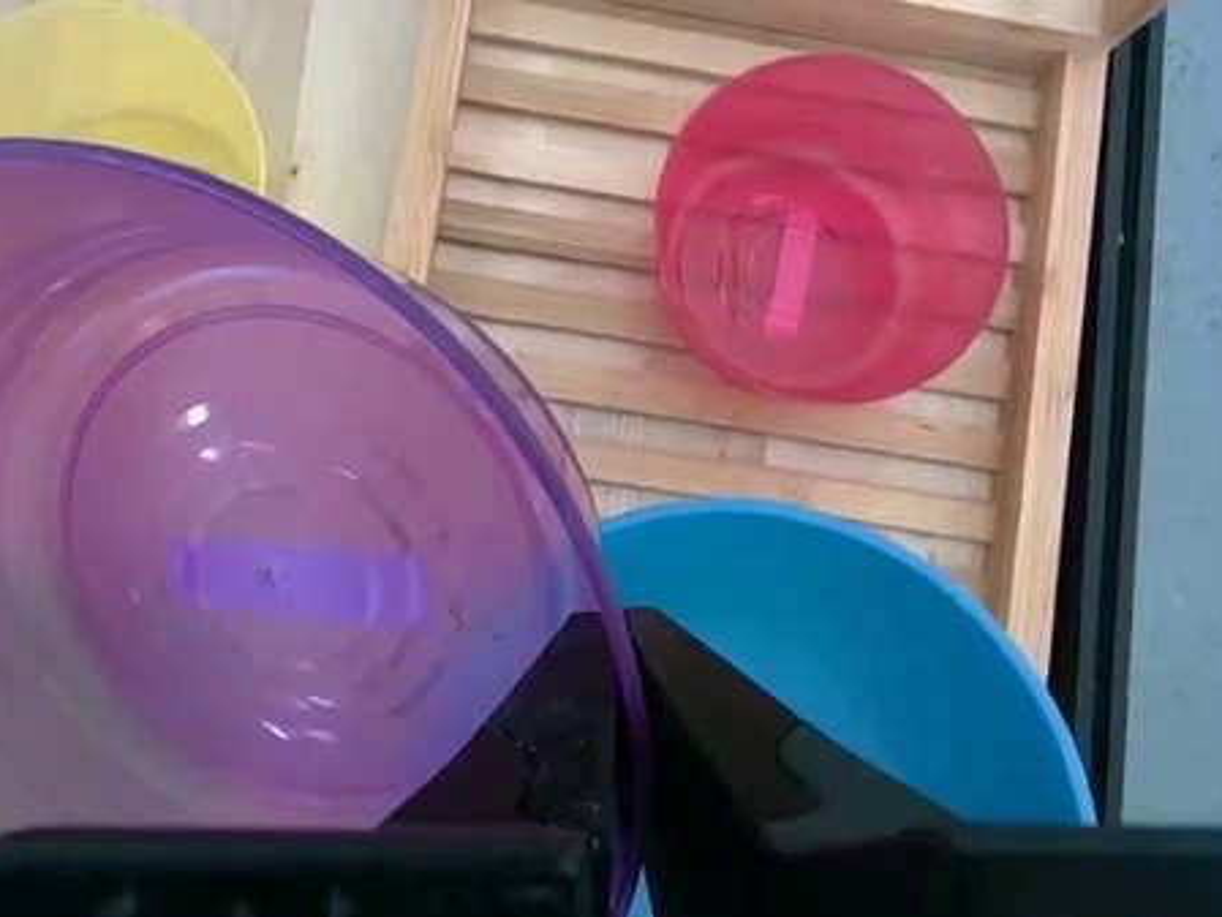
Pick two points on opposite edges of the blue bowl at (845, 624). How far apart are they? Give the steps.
Physical span: about 10.6 cm
Edges: (656, 507), (1086, 784)
Span in the image = sqrt((1086 - 656)^2 + (784 - 507)^2) = 511 px
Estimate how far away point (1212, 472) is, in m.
1.212
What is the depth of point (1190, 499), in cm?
120.8
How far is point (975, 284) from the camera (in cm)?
29.8
